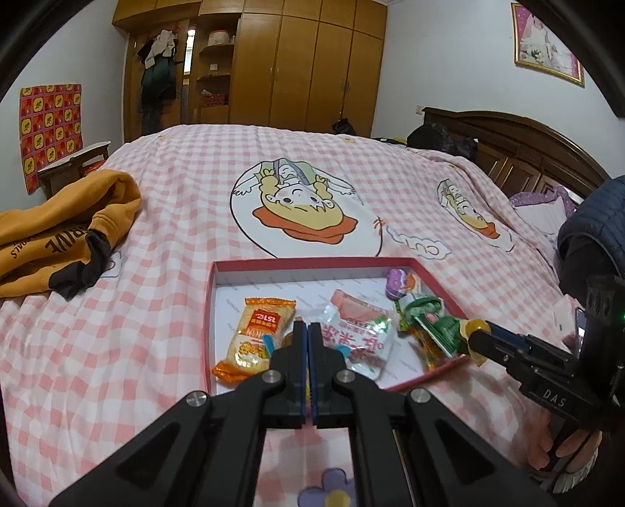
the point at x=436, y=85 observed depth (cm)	136.3
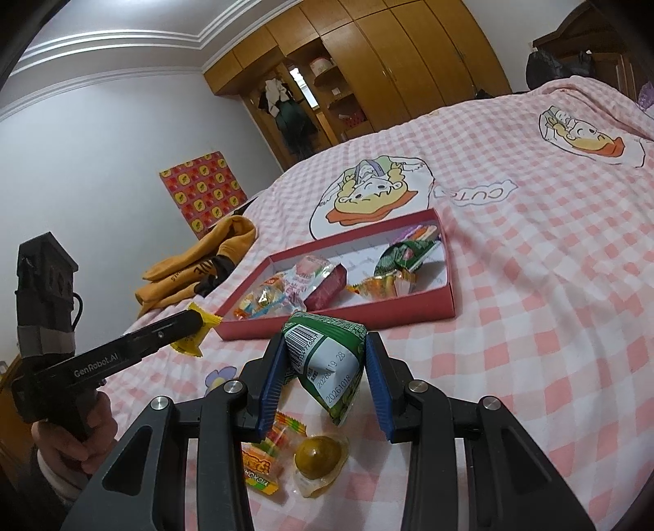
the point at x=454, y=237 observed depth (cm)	25.9
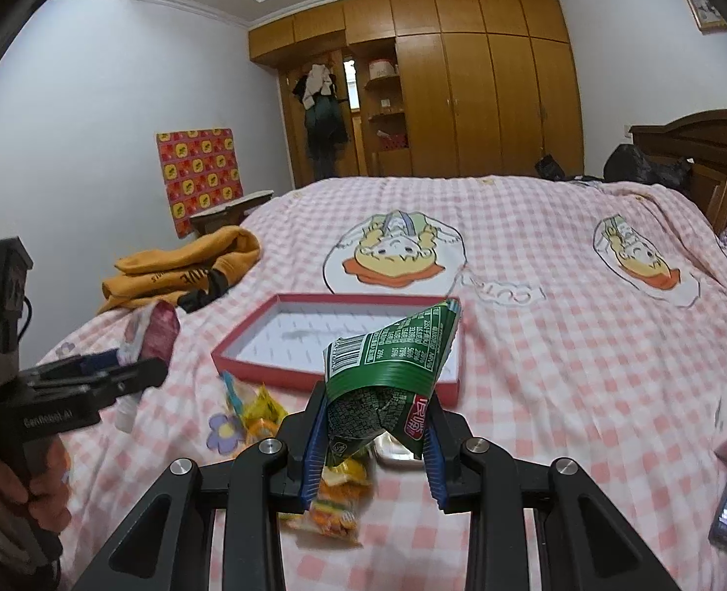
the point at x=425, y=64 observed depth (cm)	203.6
